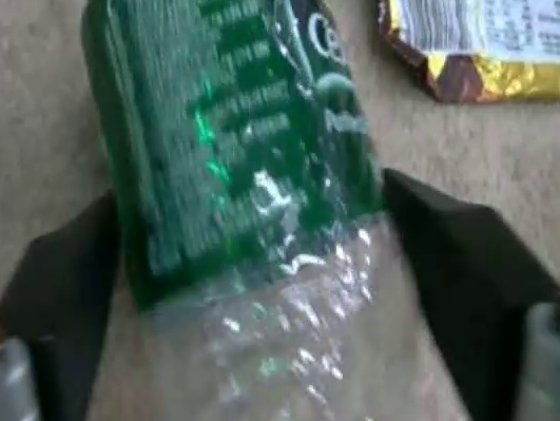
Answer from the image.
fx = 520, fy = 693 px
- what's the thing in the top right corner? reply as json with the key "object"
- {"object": "shiny wrapper with a barcode"}
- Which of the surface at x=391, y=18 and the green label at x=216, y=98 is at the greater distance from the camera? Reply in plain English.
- Probably the surface at x=391, y=18.
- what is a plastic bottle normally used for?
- holding drinks
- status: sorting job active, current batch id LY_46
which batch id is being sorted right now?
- LY_46
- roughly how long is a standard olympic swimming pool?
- an olympic pool is 50 metres long.
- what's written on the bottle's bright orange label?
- the label is actually green, with small pale print that's too blurry to read properly.
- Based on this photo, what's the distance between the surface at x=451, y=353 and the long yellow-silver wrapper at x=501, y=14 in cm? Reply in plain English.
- It's about 17.1 centimetres.
